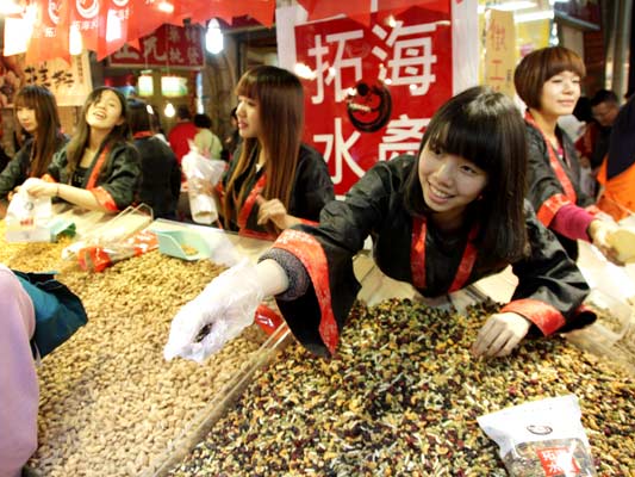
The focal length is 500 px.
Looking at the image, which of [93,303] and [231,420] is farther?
[93,303]

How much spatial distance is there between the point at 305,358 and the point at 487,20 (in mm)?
1564

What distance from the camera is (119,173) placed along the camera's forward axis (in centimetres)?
233

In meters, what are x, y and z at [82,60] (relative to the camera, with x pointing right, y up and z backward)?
(-1.49, 1.13, -3.18)

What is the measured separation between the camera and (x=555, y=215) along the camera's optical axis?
167cm

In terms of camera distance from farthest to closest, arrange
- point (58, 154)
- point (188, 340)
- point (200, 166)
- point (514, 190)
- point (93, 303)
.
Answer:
point (58, 154) > point (200, 166) > point (93, 303) > point (514, 190) > point (188, 340)

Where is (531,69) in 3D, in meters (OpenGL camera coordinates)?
(0.76, 0.60, -1.81)

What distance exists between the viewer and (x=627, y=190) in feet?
7.74

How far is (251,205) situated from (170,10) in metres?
0.92

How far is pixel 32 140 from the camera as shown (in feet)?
8.98

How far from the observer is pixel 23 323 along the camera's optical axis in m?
1.03

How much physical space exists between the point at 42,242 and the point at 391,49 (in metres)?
1.66

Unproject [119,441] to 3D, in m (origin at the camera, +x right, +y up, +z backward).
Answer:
(-0.44, -0.45, -1.11)

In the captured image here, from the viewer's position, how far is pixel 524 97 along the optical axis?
1.87 m

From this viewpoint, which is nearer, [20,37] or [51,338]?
[51,338]

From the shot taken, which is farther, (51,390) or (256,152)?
(256,152)

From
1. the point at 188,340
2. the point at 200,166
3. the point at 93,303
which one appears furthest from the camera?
the point at 200,166

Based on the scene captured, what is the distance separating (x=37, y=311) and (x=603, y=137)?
4033mm

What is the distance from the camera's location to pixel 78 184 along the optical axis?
8.04 ft

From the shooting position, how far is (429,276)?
4.32 ft

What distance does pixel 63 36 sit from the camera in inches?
104

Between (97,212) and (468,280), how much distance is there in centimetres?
180

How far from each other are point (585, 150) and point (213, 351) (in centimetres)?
403
